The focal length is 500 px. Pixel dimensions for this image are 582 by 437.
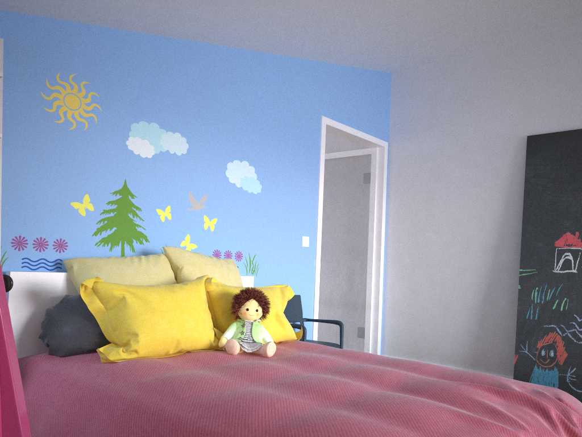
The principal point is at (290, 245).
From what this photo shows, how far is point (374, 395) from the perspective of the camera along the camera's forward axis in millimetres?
1699

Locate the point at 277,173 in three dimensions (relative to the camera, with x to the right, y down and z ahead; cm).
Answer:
(-10, -54, 373)

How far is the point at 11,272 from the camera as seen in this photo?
2.30m

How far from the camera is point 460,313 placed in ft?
14.3

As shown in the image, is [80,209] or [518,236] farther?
[518,236]

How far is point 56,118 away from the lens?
2.53 m

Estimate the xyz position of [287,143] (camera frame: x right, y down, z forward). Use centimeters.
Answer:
(-2, -78, 382)

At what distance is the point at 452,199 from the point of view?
4.46 metres

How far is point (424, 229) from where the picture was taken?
462 centimetres

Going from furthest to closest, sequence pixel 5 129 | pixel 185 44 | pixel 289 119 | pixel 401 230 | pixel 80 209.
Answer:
pixel 401 230, pixel 289 119, pixel 185 44, pixel 80 209, pixel 5 129

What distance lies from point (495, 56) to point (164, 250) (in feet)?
10.8

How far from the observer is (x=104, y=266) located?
248cm

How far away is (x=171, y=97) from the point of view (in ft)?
9.97

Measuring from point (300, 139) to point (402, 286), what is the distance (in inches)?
68.9

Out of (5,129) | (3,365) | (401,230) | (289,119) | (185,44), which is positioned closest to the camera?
(3,365)

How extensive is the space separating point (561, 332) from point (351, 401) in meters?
2.69

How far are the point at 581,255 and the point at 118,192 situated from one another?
3.20 m

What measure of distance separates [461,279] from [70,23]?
136 inches

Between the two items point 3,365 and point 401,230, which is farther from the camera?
point 401,230

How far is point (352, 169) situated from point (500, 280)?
5.81 feet

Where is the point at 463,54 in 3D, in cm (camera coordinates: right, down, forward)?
(153, -170, 447)

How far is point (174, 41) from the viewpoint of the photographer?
305cm

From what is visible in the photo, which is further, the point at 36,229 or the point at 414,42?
the point at 414,42
